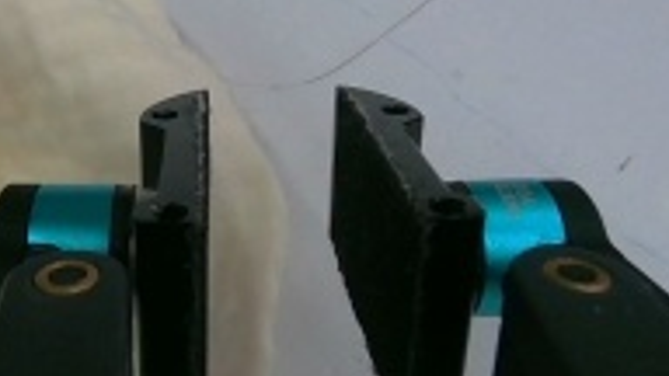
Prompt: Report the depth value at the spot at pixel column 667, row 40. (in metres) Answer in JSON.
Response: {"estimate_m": 0.179}

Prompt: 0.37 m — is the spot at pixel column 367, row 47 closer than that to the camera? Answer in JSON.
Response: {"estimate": true}

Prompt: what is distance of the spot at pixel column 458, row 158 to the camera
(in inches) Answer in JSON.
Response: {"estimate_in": 6.3}

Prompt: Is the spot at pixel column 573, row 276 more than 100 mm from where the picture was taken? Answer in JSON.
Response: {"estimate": false}

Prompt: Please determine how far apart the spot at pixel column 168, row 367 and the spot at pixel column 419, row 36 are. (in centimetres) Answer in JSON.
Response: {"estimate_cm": 11.0}

